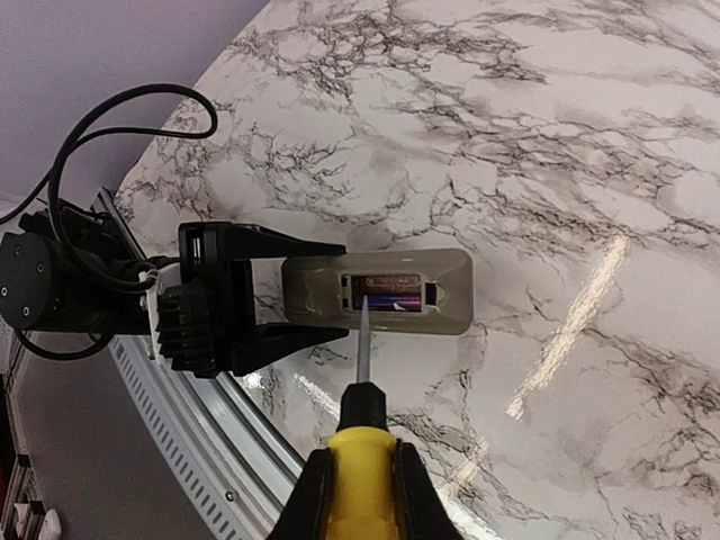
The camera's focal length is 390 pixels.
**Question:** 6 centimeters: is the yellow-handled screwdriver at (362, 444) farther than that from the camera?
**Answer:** Yep.

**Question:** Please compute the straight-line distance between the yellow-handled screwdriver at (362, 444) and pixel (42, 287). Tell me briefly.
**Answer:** About 19.0 centimeters.

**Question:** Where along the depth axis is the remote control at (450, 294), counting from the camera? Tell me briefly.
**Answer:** I'd say 20.5 centimeters.

